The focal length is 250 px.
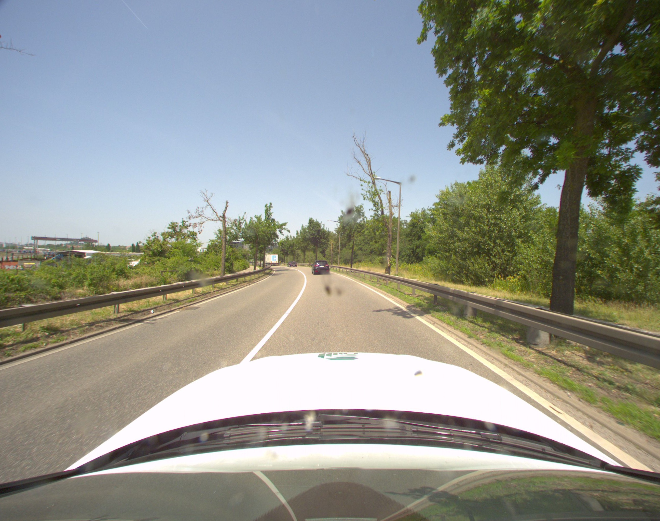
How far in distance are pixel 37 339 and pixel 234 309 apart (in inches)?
167

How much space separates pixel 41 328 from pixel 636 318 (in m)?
13.5

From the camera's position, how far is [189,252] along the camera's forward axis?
22.1 metres

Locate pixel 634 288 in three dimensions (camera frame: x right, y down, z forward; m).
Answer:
(9.60, 0.94, 7.90)

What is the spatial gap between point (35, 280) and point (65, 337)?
5826 mm

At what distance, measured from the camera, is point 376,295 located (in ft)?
35.3

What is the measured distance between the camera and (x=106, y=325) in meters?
5.83

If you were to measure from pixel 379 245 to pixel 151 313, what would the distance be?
4643cm

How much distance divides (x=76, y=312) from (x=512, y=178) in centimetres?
959

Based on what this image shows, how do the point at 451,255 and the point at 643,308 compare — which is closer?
the point at 643,308

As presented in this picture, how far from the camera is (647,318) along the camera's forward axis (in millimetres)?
6104

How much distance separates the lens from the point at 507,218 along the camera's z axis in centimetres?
1305

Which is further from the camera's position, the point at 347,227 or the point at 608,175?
the point at 347,227

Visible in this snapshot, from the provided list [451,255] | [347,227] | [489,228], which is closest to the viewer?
[489,228]

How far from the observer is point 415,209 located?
4021cm

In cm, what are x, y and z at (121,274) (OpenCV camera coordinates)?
(-1100, 81, 1277)

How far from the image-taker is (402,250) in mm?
41172

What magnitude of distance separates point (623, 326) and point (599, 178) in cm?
335

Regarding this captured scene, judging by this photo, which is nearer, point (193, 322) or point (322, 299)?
point (193, 322)

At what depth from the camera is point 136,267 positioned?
1505 centimetres

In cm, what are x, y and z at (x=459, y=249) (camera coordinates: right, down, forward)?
(822, -61, 1619)

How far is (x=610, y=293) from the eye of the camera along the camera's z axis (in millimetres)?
9071

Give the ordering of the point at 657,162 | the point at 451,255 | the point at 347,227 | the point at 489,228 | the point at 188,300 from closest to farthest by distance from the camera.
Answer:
the point at 657,162, the point at 188,300, the point at 489,228, the point at 451,255, the point at 347,227
